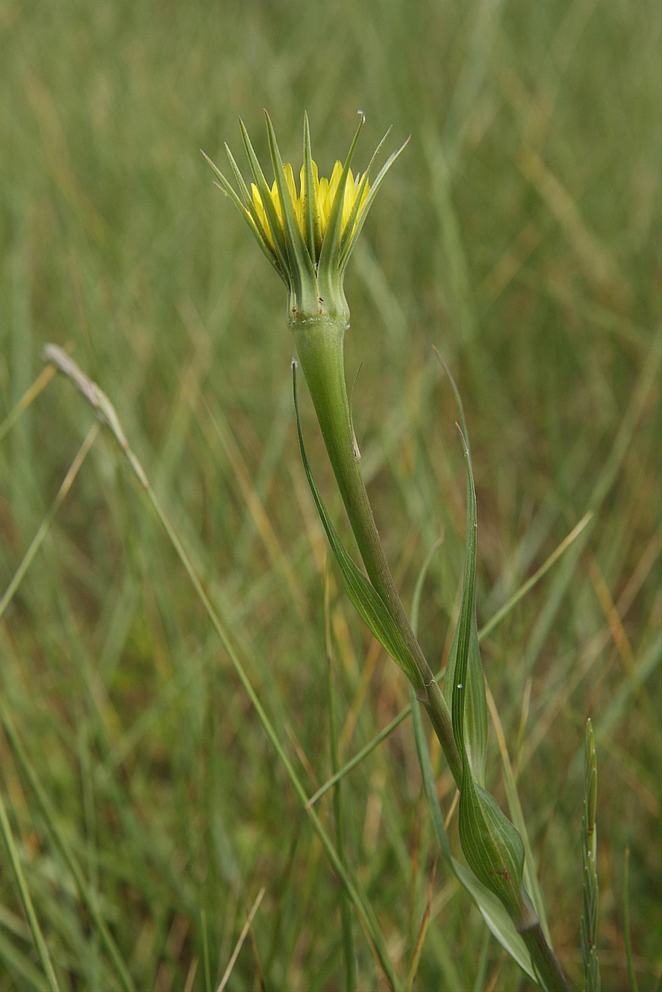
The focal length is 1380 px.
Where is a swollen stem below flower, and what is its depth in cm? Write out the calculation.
Position in the image: (355, 501)
Opposite edges: (308, 322), (459, 787)
Apparent span = √((459 - 308)² + (787 - 322)²) = 489 px
Actual span ≈ 9.8 cm
Depth = focal length × actual span / apparent span = 1380 × 9.8 / 489 = 27.7 cm
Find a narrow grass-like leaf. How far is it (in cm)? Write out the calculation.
Position in the image: (475, 803)
Opposite edges: (464, 438), (519, 927)
Apparent span = √((519 - 464)² + (927 - 438)²) = 492 px
Actual span ≈ 10.8 cm
Depth = focal length × actual span / apparent span = 1380 × 10.8 / 492 = 30.3 cm
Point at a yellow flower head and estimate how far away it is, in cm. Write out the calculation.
Position in the image: (306, 220)
Opposite edges: (268, 115), (327, 313)
Apparent span = √((327 - 268)² + (313 - 115)²) = 207 px
Actual span ≈ 4.1 cm
Depth = focal length × actual span / apparent span = 1380 × 4.1 / 207 = 27.3 cm
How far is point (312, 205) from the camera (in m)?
0.27
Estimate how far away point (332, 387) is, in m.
0.27
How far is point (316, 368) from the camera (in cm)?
27.4
